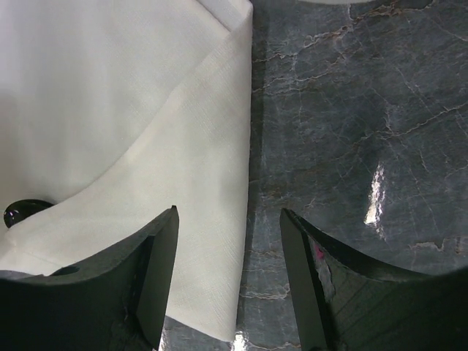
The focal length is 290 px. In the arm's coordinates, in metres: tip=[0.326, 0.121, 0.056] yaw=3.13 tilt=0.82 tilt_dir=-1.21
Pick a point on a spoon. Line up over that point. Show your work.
Spoon: pixel (18, 212)
Spot straight below the gripper: (249, 202)
Gap right in the image ≈ -0.205 m
Gap up in the image ≈ -0.020 m
Image right, in the arm's axes = (cos(yaw), sin(yaw)) = (cos(3.13), sin(3.13)) = (-1.000, 0.012)
Image up, in the arm's axes = (-sin(yaw), cos(yaw)) = (-0.012, -1.000)
Move = gap right × image right + gap up × image up = -0.205 × (-1.000, 0.012) + (-0.020) × (-0.012, -1.000) = (0.205, 0.018) m
Goal = tip + move = (0.326, 0.121) + (0.205, 0.018) = (0.531, 0.139) m
Distance to move = √(0.205² + 0.018²) = 0.206 m
Already lined up (within 0.02 m)? 0.206 ≥ 0.02, so no
